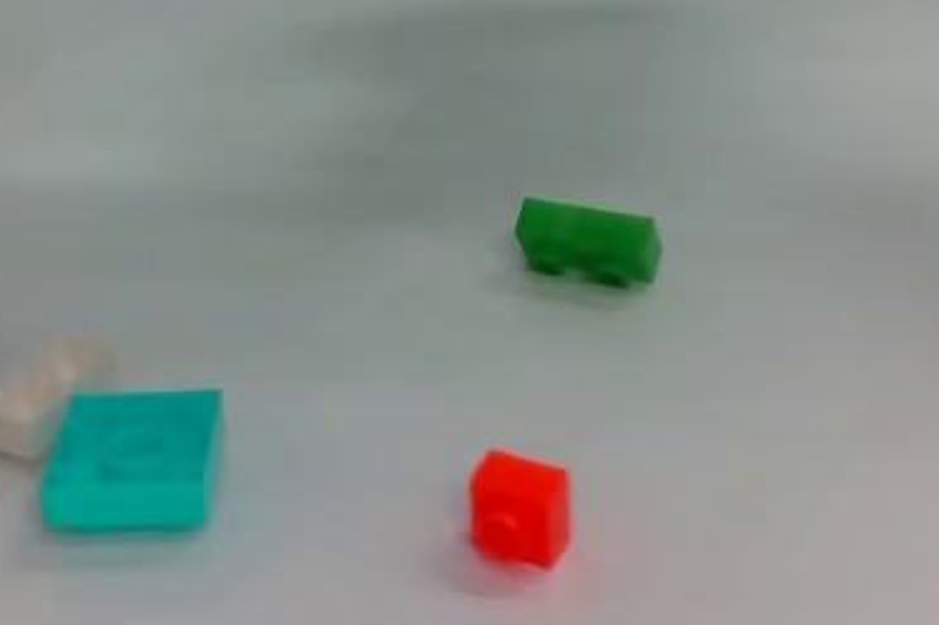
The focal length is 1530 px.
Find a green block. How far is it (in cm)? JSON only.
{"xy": [611, 247], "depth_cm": 35.8}
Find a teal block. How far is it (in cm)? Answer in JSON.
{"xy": [136, 455], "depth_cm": 30.6}
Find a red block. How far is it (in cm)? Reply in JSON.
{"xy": [520, 498], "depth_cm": 27.4}
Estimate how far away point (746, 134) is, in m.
0.43
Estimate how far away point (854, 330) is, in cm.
33.9
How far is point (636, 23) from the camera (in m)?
0.52
